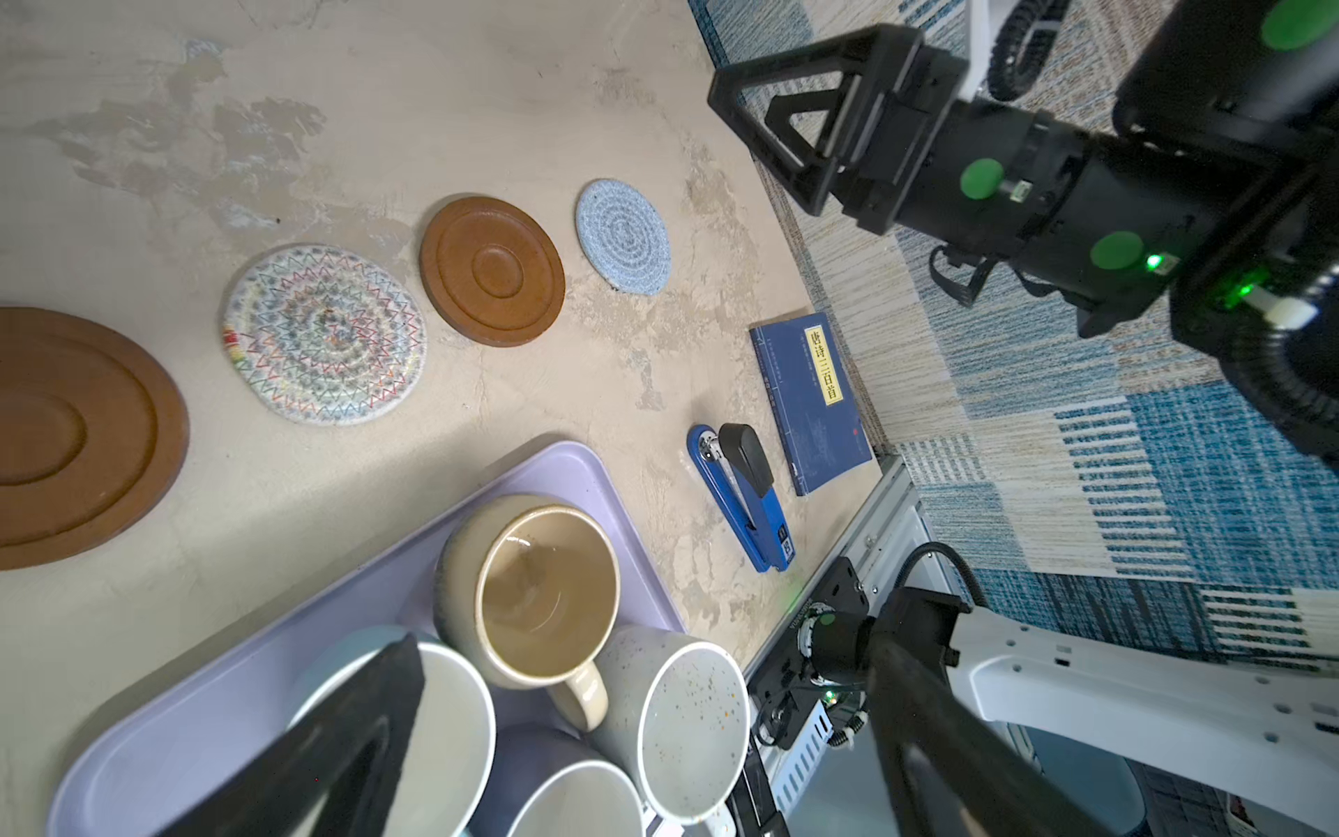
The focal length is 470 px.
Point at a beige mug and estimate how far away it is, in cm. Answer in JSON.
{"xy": [527, 570], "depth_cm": 31.0}
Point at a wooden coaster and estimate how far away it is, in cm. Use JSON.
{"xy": [100, 460], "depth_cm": 21.8}
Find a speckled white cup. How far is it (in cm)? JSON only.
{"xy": [671, 734], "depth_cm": 30.4}
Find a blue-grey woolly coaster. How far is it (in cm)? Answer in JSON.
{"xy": [621, 228], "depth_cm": 43.6}
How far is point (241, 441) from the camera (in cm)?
25.5
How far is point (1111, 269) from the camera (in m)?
0.200
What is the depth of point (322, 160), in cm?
30.4
